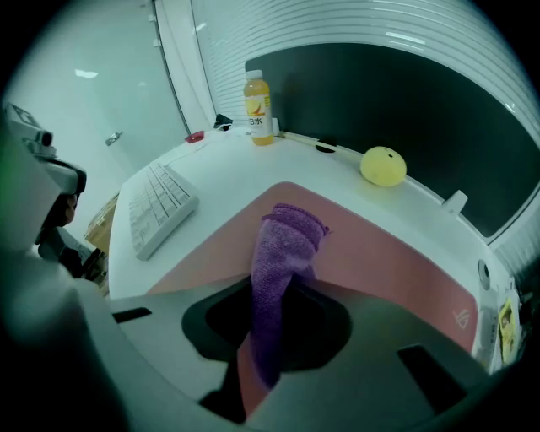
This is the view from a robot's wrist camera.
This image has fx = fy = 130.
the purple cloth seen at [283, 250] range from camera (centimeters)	9
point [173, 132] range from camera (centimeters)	109
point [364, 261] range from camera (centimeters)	12
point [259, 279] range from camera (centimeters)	8
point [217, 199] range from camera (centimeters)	21
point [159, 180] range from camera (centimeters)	23
